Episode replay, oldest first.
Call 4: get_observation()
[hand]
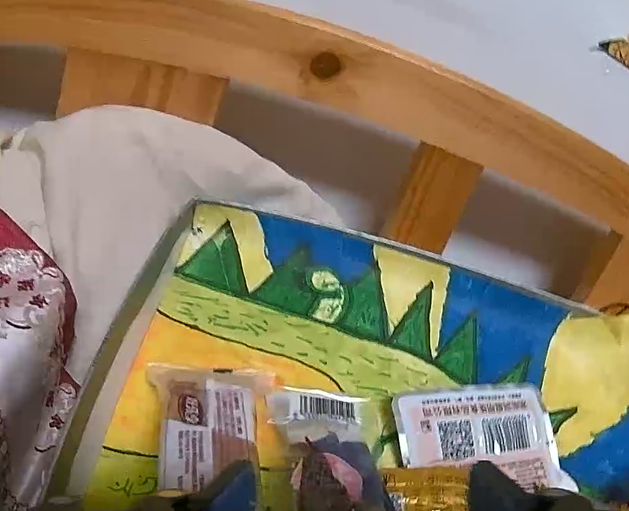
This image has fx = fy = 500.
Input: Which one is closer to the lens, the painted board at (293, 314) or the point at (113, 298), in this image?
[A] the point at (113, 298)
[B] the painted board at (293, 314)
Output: A
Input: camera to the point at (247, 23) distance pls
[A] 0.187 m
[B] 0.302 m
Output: B
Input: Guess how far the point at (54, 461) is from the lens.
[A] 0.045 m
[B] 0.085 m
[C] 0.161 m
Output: C
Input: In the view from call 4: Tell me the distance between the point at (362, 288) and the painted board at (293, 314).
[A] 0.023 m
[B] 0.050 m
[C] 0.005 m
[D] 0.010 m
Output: B
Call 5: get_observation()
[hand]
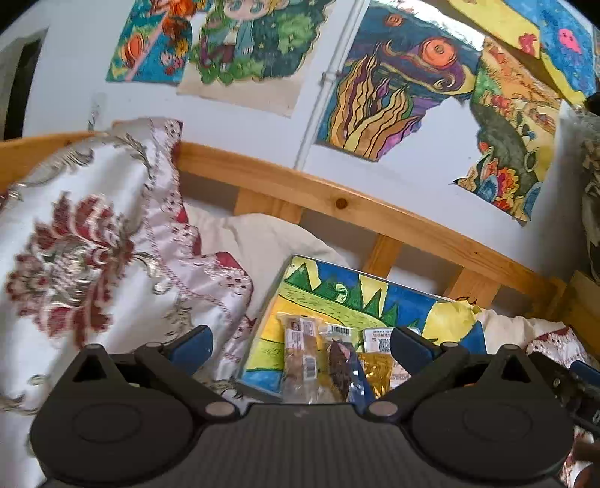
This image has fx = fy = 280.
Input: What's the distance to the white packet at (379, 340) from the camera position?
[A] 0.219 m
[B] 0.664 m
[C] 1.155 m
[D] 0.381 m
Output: D
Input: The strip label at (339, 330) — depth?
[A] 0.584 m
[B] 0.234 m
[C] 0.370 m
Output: C
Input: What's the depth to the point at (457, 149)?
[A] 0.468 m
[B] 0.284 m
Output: A
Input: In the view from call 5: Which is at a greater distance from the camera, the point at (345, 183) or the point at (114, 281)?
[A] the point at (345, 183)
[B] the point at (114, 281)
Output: A
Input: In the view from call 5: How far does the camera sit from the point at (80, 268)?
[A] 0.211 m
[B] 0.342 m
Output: A
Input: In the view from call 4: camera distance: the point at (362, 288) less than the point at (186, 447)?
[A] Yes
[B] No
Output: B
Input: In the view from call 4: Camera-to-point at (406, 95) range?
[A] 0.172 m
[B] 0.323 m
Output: B
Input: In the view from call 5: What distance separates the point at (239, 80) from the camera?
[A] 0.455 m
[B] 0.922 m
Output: A
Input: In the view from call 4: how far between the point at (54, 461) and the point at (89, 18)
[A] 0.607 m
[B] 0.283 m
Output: B
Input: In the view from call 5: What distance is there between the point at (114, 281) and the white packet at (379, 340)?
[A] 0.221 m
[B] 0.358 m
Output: B
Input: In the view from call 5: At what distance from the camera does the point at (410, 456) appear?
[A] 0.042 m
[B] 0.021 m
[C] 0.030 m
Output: A
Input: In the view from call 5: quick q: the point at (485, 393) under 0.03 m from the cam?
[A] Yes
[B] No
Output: B
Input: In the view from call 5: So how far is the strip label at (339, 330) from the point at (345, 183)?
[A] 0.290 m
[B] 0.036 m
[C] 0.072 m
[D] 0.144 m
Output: A
